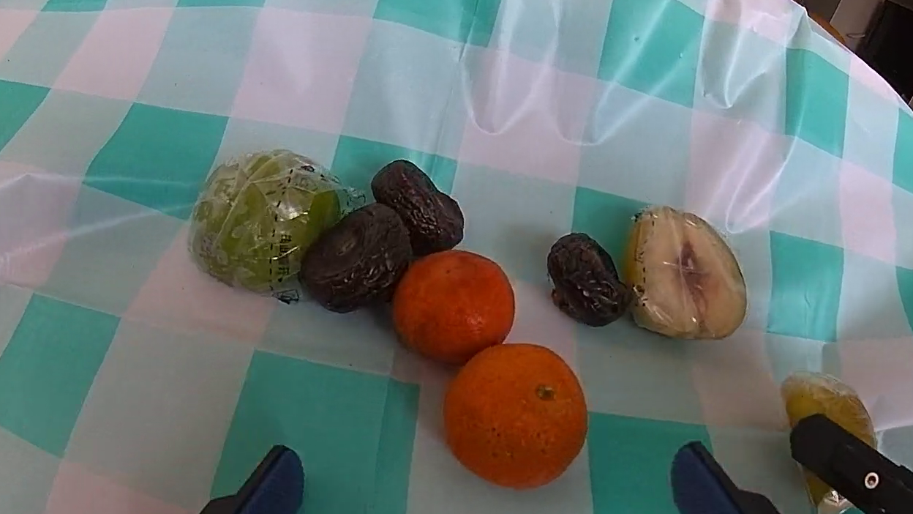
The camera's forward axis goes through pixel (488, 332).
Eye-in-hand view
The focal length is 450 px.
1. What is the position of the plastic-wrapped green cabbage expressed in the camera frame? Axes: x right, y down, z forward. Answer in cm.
(-7.5, -3.9, 13.5)
